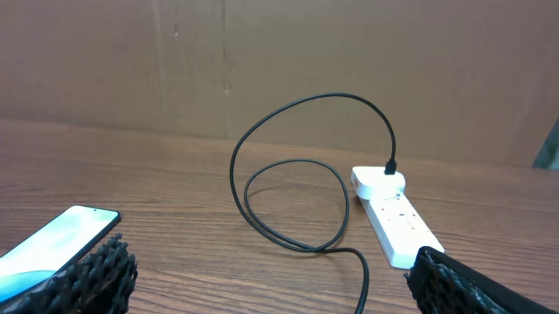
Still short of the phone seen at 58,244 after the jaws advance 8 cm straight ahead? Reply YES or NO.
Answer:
YES
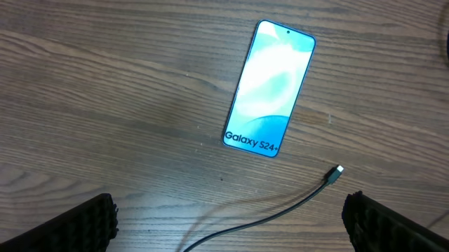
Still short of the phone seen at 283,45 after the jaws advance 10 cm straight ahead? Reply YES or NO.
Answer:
YES
